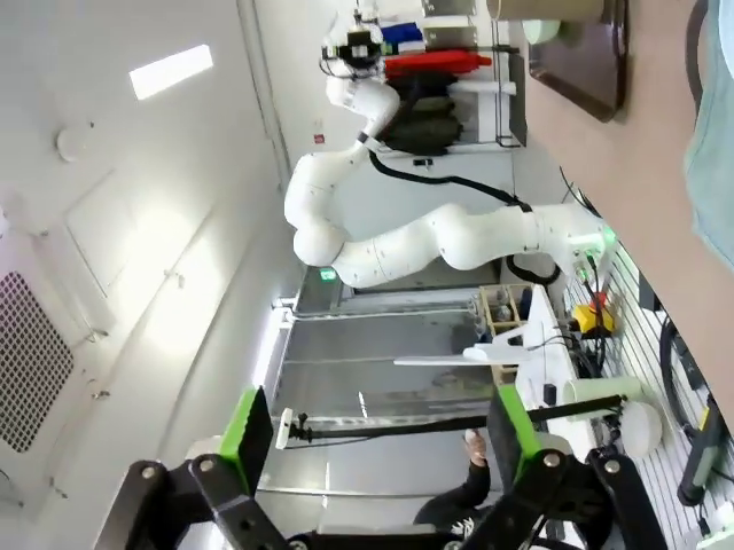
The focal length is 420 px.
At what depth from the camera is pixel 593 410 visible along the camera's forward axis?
652 mm

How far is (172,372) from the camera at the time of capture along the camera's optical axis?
2.17 metres

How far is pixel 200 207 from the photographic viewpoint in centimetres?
266.3

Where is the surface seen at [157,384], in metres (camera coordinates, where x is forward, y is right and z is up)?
(2.002, -1.143, -0.524)

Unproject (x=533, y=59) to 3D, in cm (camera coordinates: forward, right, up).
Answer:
(73.5, 34.3, 47.8)

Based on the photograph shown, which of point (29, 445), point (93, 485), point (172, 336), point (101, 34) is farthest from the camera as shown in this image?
point (172, 336)

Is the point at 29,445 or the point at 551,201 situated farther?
the point at 551,201

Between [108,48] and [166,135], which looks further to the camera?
[166,135]

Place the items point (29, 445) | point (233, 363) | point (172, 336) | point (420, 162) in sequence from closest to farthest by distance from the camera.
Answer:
1. point (29, 445)
2. point (172, 336)
3. point (233, 363)
4. point (420, 162)

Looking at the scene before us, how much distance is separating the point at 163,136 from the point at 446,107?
2702mm

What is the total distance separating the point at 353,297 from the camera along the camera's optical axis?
4.59 metres

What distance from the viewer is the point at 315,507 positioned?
115.49 inches

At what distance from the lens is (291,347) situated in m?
4.08

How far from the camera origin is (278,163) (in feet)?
14.47

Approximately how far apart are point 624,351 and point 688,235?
0.51 m

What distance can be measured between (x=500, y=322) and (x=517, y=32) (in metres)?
2.72

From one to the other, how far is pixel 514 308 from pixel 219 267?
2.42 meters

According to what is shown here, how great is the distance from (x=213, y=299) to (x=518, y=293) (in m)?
2.62

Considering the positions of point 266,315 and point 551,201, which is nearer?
point 551,201

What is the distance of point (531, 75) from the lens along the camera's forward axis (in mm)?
740

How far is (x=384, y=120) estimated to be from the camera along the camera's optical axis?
2.986ft

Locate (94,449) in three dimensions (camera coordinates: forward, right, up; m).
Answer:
(1.429, -1.193, -0.704)

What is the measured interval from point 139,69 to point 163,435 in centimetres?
207.3
